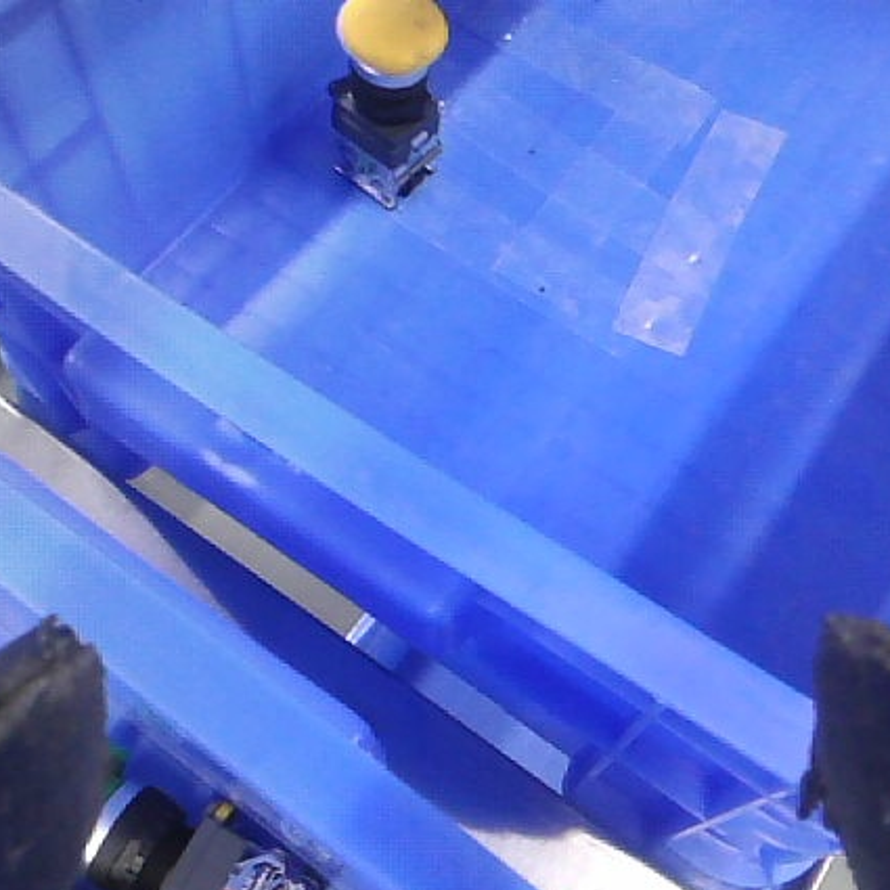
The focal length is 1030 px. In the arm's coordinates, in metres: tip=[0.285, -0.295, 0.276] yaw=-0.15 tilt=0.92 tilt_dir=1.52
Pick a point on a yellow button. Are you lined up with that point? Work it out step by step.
Yellow button: pixel (392, 32)
Where the gripper would land if lowered vertically: (474, 862)
Offset right in the image ~ -0.030 m
Offset up in the image ~ 0.272 m
Image right, in the arm's axes = (cos(yaw), sin(yaw)) = (cos(-0.15), sin(-0.15)) = (0.989, -0.149)
Image up, in the arm's axes = (-sin(yaw), cos(yaw)) = (0.149, 0.989)
Move = offset right * image right + offset up * image up = -0.030 * (0.989, -0.149) + 0.272 * (0.149, 0.989) = (0.011, 0.273) m
Target = tip + move = (0.285, -0.295) + (0.011, 0.273) = (0.296, -0.022) m
Distance to move = sqrt(0.011**2 + 0.273**2) = 0.273 m
Lined up (within 0.02 m)? 0.273 >= 0.02, so no
